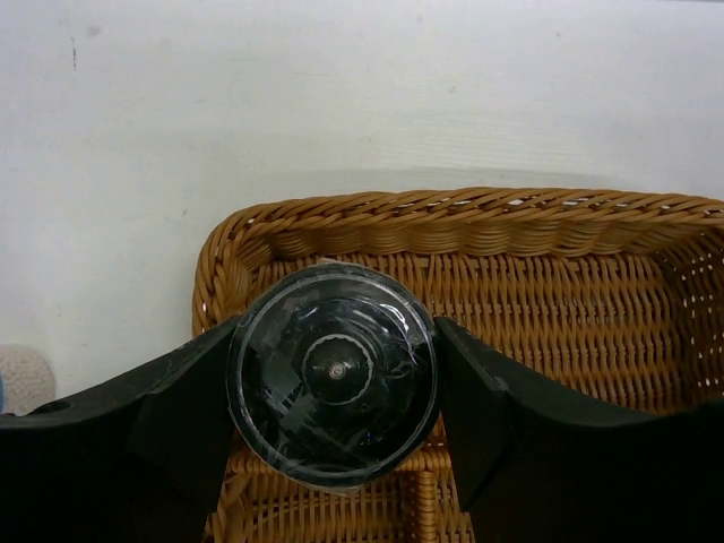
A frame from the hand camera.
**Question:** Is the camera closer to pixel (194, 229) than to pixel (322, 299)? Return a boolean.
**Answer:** false

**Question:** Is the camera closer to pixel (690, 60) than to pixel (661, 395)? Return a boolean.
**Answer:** false

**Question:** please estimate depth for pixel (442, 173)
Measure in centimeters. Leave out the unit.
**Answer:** 29.0

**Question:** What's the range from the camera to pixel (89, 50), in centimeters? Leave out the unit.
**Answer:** 29.2

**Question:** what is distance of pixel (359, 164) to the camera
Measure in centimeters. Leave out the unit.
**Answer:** 28.8

